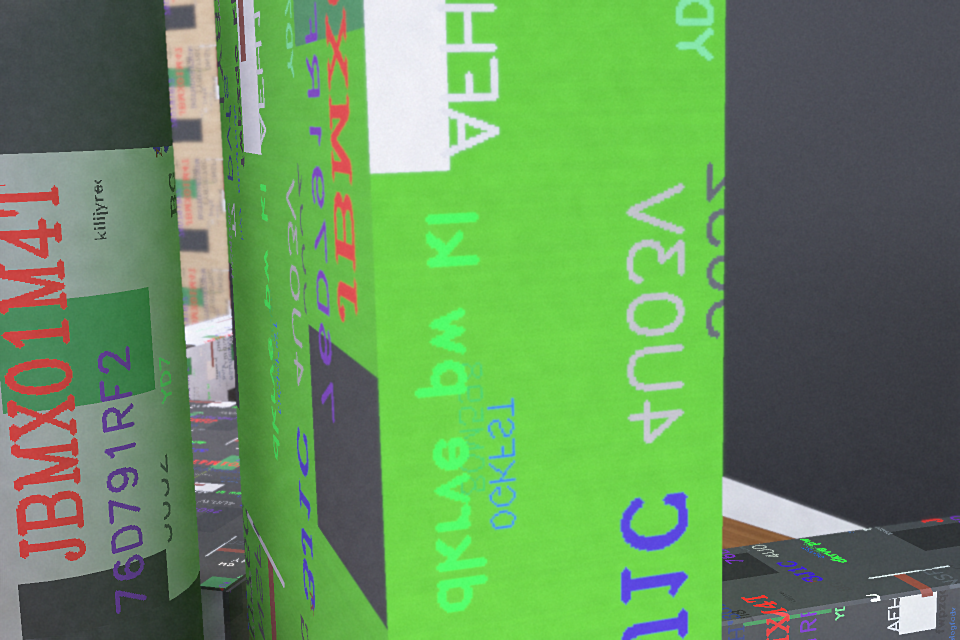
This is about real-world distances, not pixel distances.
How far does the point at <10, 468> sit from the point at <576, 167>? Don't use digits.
sixteen centimetres

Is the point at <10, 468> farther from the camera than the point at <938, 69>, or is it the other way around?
the point at <938, 69>

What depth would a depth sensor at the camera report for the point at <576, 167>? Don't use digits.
twenty centimetres

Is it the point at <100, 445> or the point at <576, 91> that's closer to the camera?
the point at <576, 91>

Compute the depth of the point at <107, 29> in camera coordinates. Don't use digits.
twenty-nine centimetres

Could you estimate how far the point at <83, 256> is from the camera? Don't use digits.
twenty-nine centimetres

